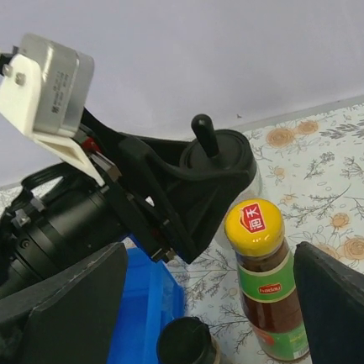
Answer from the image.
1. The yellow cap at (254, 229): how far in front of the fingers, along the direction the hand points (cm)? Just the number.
3.6
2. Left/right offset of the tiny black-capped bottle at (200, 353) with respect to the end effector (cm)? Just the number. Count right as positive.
-0.6
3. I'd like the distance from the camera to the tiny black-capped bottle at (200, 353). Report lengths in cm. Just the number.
25.0
